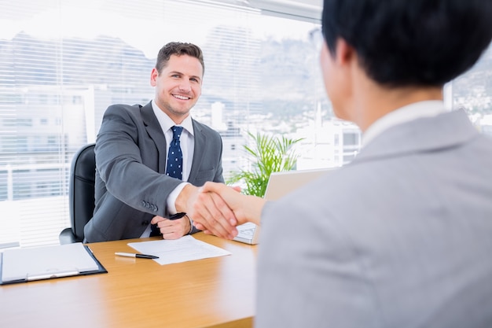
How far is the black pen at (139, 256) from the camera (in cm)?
168.6
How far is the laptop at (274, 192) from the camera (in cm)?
177.0
